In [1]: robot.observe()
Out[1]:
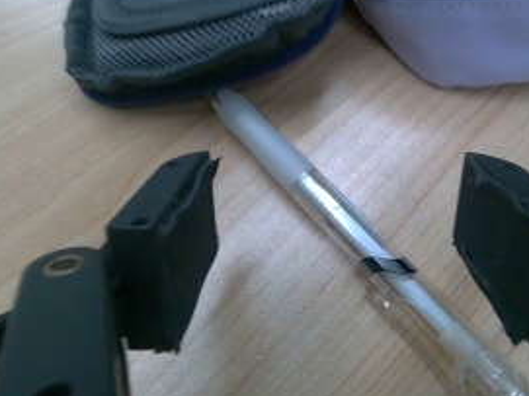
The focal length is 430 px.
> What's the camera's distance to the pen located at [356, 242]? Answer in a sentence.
The camera is 4.7in from the pen located at [356, 242].
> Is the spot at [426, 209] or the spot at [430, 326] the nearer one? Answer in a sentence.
I'd say the spot at [430, 326].
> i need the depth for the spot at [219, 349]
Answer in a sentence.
It's about 4.7in away.
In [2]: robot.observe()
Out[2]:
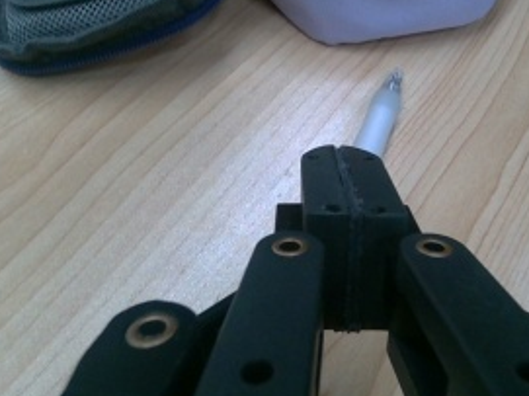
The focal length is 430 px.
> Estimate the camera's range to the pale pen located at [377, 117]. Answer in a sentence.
The depth is 6.3in.
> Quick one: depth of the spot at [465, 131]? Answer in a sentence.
The depth is 6.3in.
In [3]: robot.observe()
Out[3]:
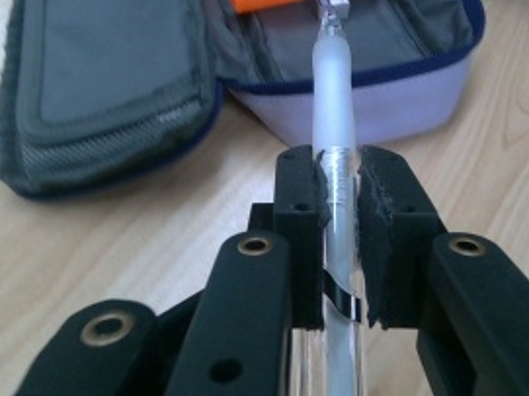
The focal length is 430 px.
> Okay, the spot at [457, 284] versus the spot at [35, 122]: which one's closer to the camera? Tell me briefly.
Should be the spot at [457, 284].
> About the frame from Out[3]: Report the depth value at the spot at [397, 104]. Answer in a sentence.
The depth is 7.3in.
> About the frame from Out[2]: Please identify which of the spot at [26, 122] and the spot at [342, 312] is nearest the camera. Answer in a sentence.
The nearer one is the spot at [342, 312].
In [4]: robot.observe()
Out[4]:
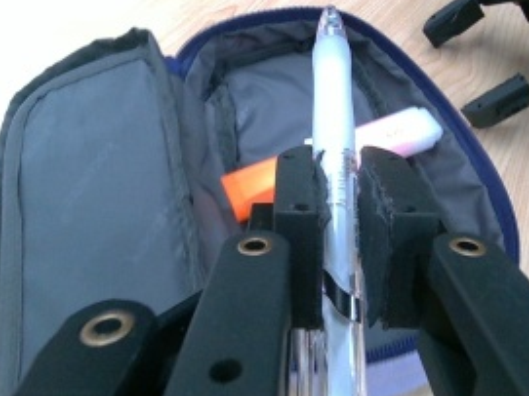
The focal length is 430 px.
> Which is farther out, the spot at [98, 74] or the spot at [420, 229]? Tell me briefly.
The spot at [98, 74], by depth.
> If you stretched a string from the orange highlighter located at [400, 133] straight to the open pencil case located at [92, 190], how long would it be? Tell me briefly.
~6.1in
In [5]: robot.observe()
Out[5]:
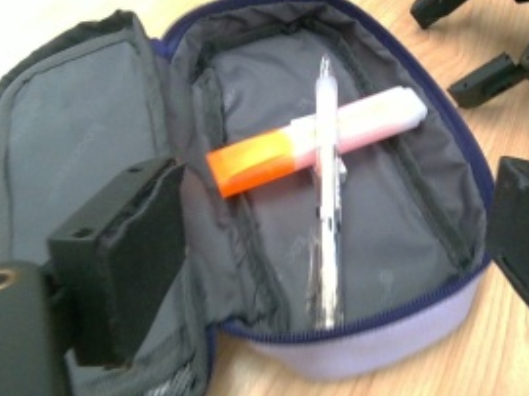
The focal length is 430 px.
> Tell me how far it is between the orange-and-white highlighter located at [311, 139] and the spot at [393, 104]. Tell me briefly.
Somewhere around 2.0in.
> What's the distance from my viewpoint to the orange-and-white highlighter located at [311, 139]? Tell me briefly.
Approximately 8.5in.
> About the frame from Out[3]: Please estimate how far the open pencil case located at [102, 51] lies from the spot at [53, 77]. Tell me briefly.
Roughly 1.0in.
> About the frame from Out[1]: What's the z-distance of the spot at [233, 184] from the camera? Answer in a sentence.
That's 5.5in.
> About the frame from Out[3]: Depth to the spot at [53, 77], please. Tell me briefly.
Maybe 8.1in.
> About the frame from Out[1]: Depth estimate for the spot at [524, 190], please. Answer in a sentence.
The camera is 3.0in from the spot at [524, 190].
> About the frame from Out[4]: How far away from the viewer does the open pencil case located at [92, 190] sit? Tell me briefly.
8.2in, roughly.
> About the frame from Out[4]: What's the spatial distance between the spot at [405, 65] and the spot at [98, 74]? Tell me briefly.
Straight line: 6.8in.
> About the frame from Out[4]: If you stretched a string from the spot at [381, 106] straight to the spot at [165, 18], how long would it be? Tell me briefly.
Roughly 7.2in in a straight line.
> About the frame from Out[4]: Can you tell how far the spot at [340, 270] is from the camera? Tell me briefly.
Maybe 3.7in.
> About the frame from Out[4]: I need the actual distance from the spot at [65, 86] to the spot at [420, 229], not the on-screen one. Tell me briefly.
About 8.9in, straight-line.
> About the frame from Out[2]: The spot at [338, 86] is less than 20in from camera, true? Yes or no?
Yes
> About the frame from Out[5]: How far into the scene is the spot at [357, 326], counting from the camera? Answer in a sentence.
It's 6.2in away.
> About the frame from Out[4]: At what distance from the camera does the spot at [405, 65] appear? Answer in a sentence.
I'd say 9.5in.
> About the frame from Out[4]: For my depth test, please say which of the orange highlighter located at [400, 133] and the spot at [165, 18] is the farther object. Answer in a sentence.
My answer is the spot at [165, 18].
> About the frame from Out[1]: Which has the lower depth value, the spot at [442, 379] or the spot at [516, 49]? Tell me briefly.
The spot at [442, 379], it seems.
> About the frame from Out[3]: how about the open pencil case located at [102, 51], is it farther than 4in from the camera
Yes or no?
Yes
